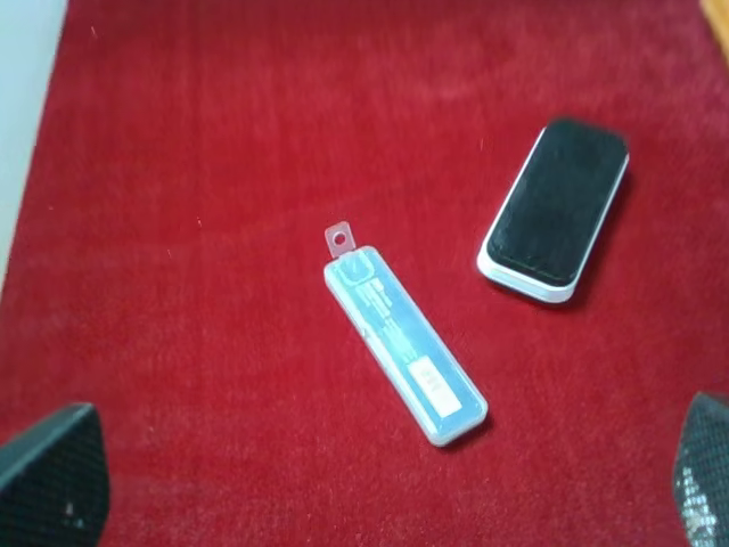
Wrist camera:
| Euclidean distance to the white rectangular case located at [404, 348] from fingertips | 26.5 cm |
